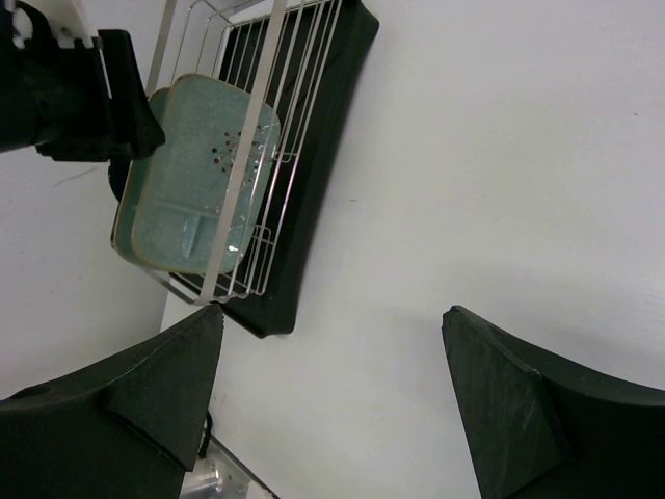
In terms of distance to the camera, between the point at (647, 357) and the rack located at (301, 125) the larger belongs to the rack located at (301, 125).
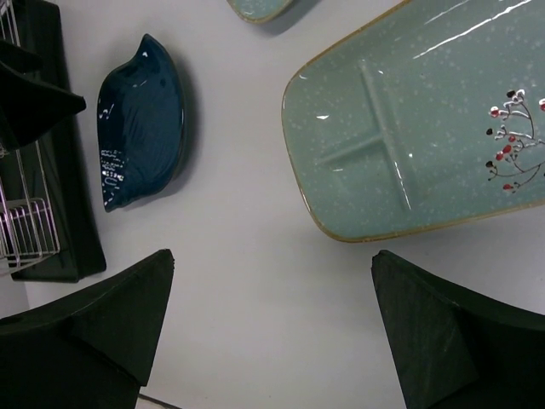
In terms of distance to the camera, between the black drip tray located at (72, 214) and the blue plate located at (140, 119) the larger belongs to the black drip tray.
